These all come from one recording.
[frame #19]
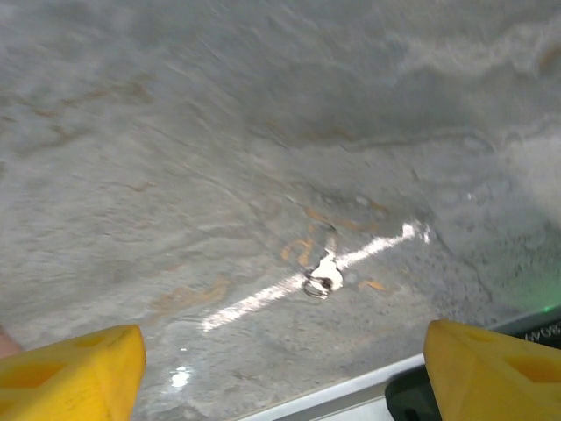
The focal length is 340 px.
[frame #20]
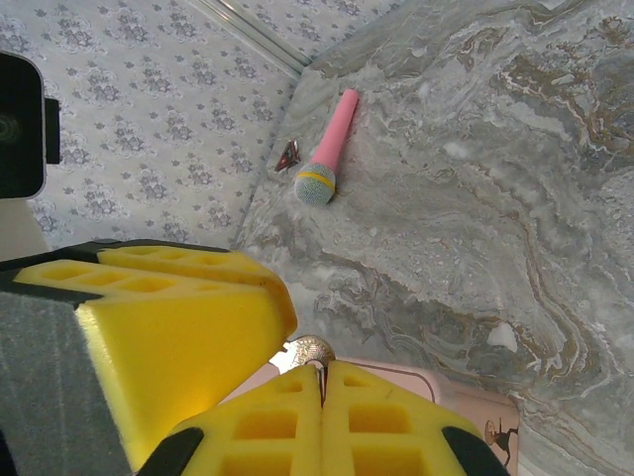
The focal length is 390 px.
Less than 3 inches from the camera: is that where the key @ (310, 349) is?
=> No.
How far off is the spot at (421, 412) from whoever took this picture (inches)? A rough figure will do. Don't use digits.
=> Three inches.
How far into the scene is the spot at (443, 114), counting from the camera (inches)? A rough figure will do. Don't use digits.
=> Fifteen inches.
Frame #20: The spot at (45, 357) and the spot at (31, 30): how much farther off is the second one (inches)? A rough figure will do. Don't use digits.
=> Nineteen inches.
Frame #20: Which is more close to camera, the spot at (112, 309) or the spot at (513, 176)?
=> The spot at (112, 309).
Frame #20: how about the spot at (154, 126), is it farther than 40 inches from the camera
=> No.
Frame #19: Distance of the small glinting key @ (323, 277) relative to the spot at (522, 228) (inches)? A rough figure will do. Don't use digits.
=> Four inches.
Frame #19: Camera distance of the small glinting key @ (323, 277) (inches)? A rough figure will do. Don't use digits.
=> Seven inches.
